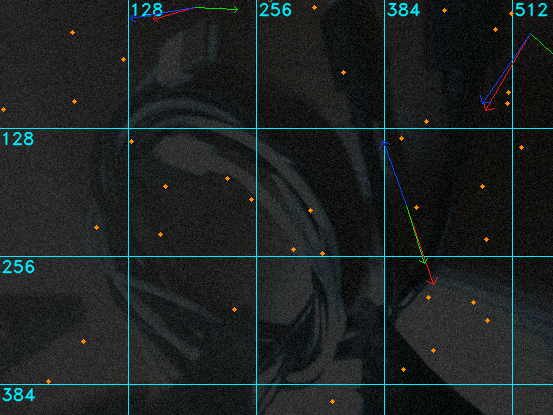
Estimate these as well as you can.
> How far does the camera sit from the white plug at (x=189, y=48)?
About 4.7 inches
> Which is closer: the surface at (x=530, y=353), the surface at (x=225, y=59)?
The surface at (x=530, y=353)
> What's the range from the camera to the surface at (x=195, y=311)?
About 6.1 inches
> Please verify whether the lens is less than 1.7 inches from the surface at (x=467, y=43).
No
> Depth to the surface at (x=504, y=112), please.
About 3.3 inches
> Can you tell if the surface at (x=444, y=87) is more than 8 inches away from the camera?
No
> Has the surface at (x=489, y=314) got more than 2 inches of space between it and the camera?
Yes
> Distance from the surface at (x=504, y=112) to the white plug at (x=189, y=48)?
About 3.6 inches
